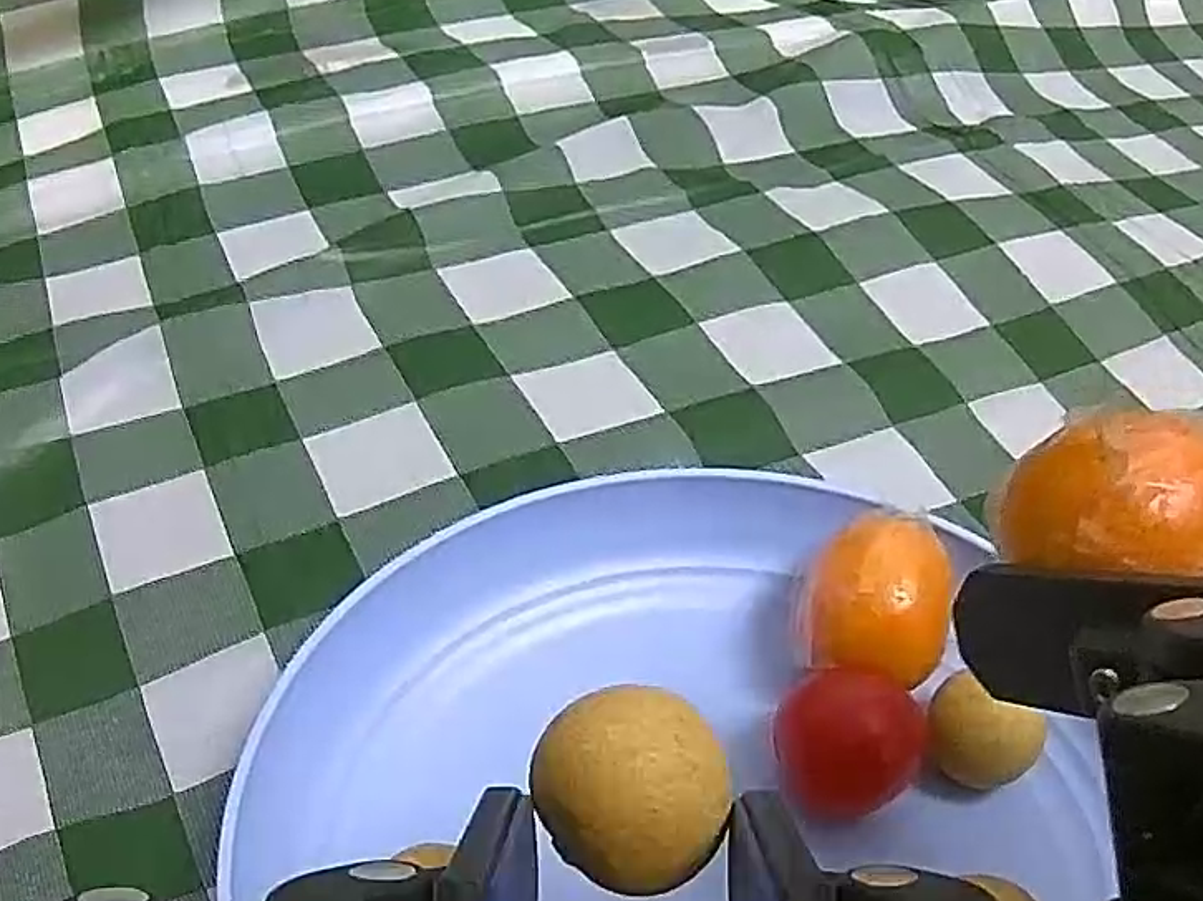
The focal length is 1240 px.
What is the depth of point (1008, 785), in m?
0.26
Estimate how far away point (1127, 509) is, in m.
0.16
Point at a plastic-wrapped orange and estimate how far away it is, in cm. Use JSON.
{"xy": [1130, 502], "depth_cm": 15.8}
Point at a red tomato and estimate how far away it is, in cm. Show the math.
Position in the image: (847, 741)
Edge pixels: (774, 746), (928, 746)
Size in pixels = 928 - 774 = 154 px
Real size ≈ 3.2 cm
Distance = focal length · real size / size in pixels = 1240 · 3.2 / 154 = 25.8 cm
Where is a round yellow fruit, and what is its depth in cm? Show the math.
Position in the image: (632, 785)
Edge pixels: (587, 693), (682, 883)
Size in pixels = √((682 - 587)² + (883 - 693)²) = 212 px
Real size ≈ 2.7 cm
Distance = focal length · real size / size in pixels = 1240 · 2.7 / 212 = 15.8 cm
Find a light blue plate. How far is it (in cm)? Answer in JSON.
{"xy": [376, 673], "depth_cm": 25.7}
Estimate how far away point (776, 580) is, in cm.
29.2
